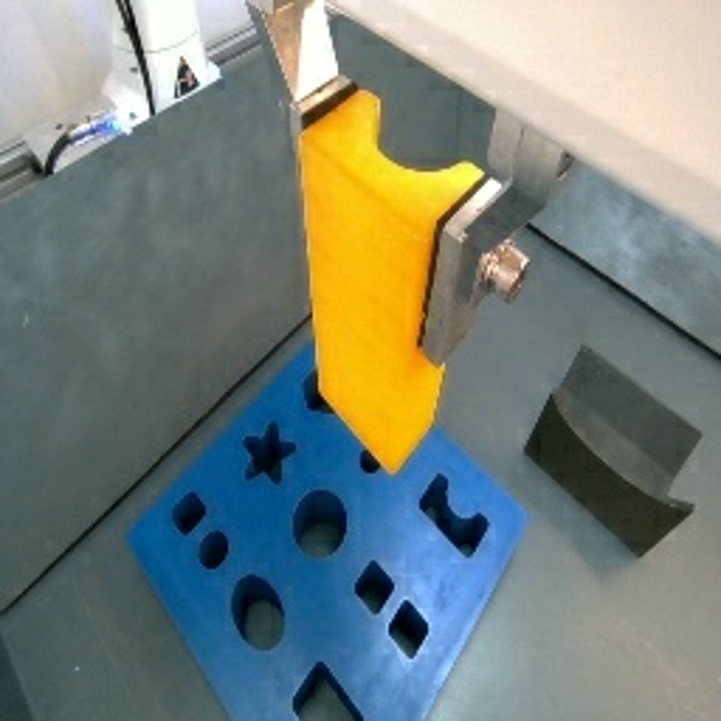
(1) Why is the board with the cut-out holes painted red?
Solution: It's blue, not red.
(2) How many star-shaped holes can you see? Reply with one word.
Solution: One
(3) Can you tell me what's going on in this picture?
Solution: A metal gripper holds a yellow block with a curved notch above a blue board full of shaped holes, with a dark curved piece lying on the grey surface nearby.
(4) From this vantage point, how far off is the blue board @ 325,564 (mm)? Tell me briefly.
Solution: 331 millimeters.
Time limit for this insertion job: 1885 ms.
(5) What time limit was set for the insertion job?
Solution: 1885 ms
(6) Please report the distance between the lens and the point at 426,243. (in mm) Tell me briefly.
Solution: I'd say 111 millimeters.
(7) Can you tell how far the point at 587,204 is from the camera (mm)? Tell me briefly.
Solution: The camera is 526 millimeters from the point at 587,204.
